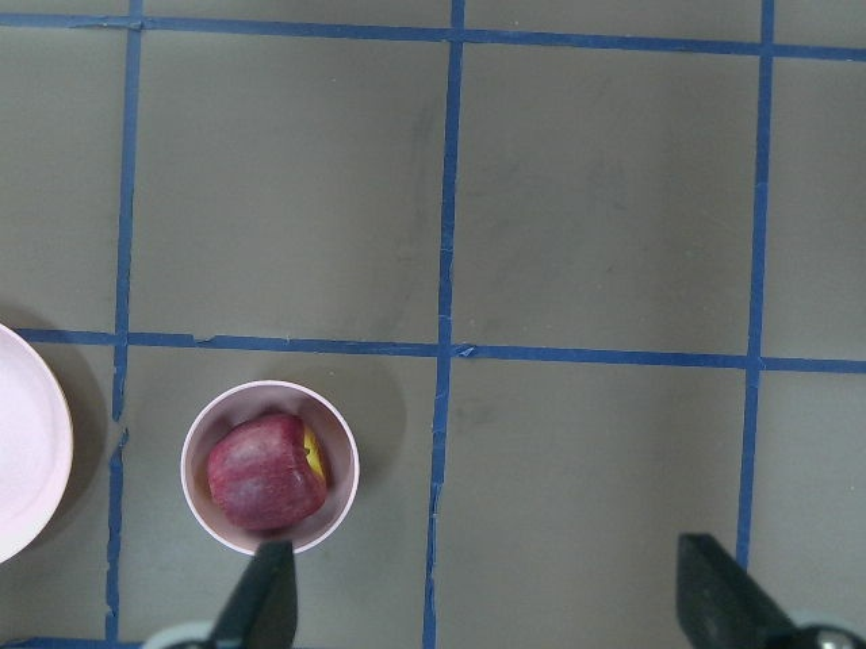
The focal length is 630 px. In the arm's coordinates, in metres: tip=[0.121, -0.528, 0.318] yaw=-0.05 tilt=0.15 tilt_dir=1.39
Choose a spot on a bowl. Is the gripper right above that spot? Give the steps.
Bowl: at (245, 402)
Going straight down, the gripper lands at: (448, 420)
Gap right in the image ≈ -0.145 m
Gap up in the image ≈ 0.020 m
Image right, in the arm's axes = (cos(yaw), sin(yaw)) = (cos(-0.05), sin(-0.05)) = (0.999, -0.050)
Image up, in the arm's axes = (-sin(yaw), cos(yaw)) = (0.050, 0.999)
Move = gap right · image right + gap up · image up = -0.145 · (0.999, -0.050) + 0.020 · (0.050, 0.999) = (-0.144, 0.027) m
Target = tip + move = (0.121, -0.528) + (-0.144, 0.027) = (-0.023, -0.501) m
Length of the move = √((-0.144)² + 0.027²) = 0.147 m
Lined up (within 0.02 m)? 0.147 ≥ 0.02, so no
